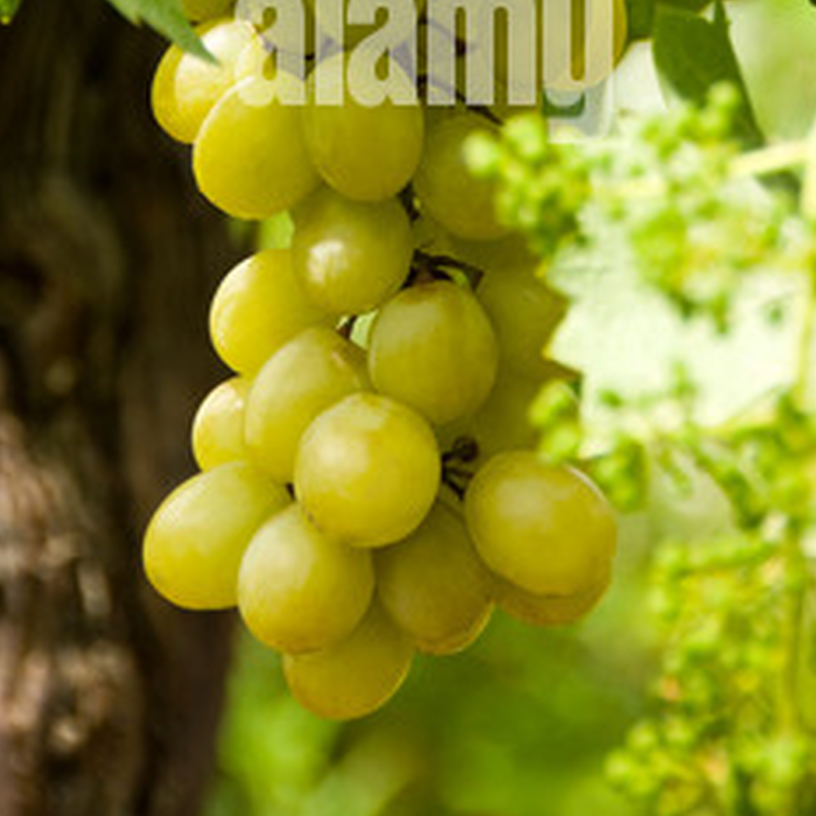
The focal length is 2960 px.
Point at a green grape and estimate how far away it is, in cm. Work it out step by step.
Position in the image: (369, 471)
Edges: (355, 544), (383, 397)
Apparent size = sqrt((383 - 355)^2 + (544 - 397)^2) = 150 px
True size ≈ 2.3 cm
Depth = focal length * true size / apparent size = 2960 * 2.3 / 150 = 45.4 cm
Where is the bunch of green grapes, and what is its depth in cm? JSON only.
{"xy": [397, 190], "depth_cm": 46.6}
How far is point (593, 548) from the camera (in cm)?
45.4
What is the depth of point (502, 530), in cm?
45.1
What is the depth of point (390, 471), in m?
0.446
